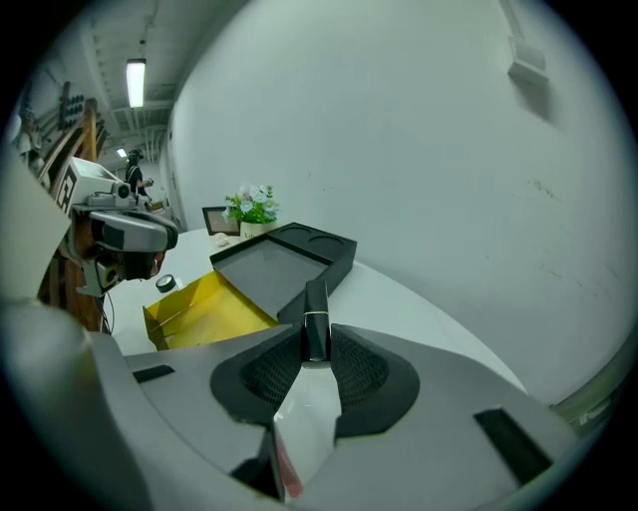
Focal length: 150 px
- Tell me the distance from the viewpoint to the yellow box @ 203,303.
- 24.6cm
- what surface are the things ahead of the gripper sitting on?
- They're on a white tabletop next to a plain wall.
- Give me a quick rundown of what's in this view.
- Fisheye view from a gripper over a white table, with a yellow open box and a dark grey tray with round recesses ahead. Behind them are a pot of pale flowers with green leaves and a dark picture frame, next to a plain pale wall. On the left there's some white and grey equipment, and a person further back in the room.
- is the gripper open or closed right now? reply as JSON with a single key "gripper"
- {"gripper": "closed"}
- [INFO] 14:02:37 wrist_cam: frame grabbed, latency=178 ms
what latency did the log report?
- 178 ms
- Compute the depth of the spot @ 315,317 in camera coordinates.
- 12.0cm
